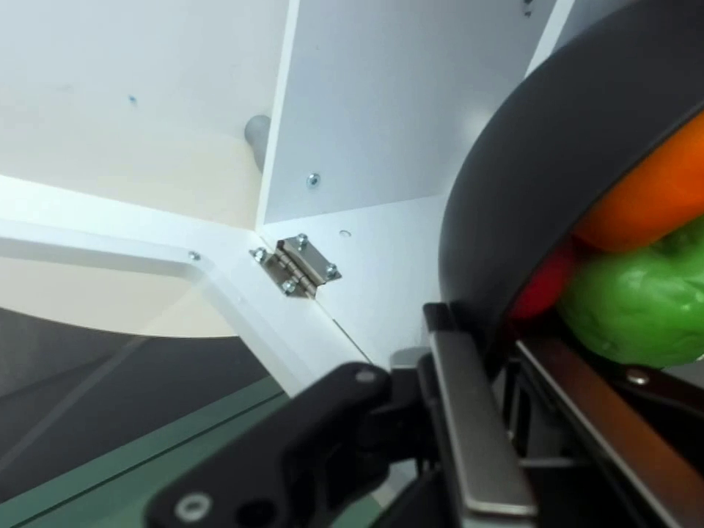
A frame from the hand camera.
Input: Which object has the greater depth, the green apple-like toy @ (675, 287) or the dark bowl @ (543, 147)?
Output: The green apple-like toy
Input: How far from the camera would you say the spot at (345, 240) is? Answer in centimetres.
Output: 35.5 centimetres
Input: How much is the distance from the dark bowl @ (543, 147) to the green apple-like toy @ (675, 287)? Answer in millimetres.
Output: 60 millimetres
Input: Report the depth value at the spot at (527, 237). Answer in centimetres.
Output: 11.7 centimetres
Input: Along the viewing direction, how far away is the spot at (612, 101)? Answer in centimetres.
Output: 10.9 centimetres
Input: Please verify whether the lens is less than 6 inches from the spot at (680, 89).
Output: Yes
